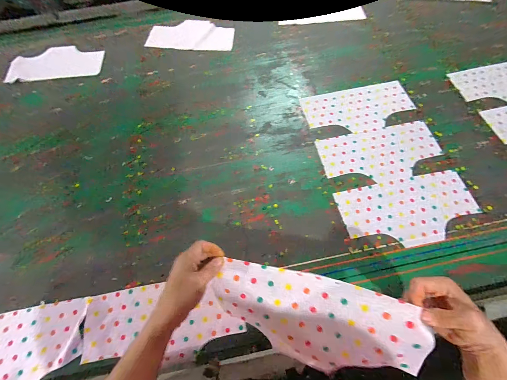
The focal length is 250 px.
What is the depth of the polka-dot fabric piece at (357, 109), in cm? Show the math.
Opposite edges: (306, 119), (411, 100)
Actual size ≈ 32.3 cm
Size in pixels = sqrt((411 - 306)^2 + (119 - 100)^2) = 107 px
Depth = focal length * actual size / size in pixels = 250 * 32.3 / 107 = 75.5 cm
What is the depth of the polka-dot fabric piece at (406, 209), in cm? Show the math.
Opposite edges: (345, 227), (475, 200)
Actual size ≈ 32.2 cm
Size in pixels = sqrt((475 - 345)^2 + (227 - 200)^2) = 133 px
Depth = focal length * actual size / size in pixels = 250 * 32.2 / 133 = 60.5 cm
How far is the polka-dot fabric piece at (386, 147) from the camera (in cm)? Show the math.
Opposite edges: (322, 166), (438, 143)
Actual size ≈ 32.1 cm
Size in pixels = sqrt((438 - 322)^2 + (166 - 143)^2) = 118 px
Depth = focal length * actual size / size in pixels = 250 * 32.1 / 118 = 68.0 cm
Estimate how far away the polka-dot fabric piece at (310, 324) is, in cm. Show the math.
Opposite edges: (210, 283), (431, 351)
Actual size ≈ 37.3 cm
Size in pixels = sqrt((431 - 210)^2 + (351 - 283)^2) = 231 px
Depth = focal length * actual size / size in pixels = 250 * 37.3 / 231 = 40.4 cm
